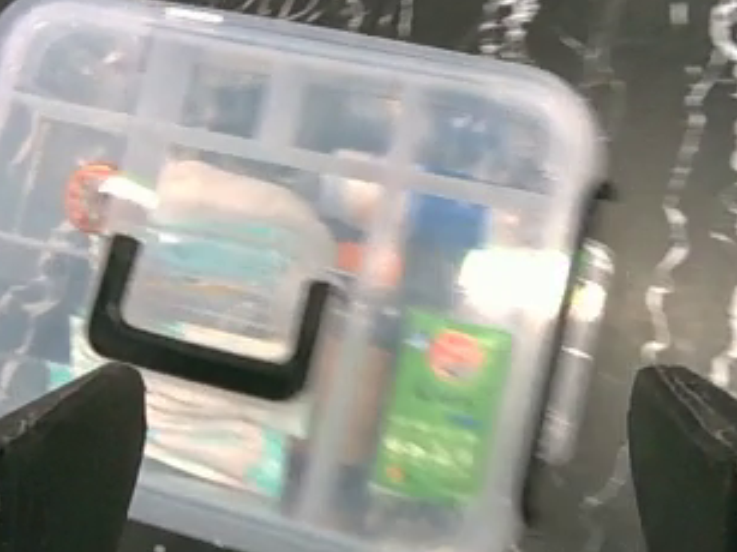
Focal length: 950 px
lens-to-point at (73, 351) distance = 31.9 cm
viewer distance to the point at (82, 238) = 32.2 cm
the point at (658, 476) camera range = 13.0 cm
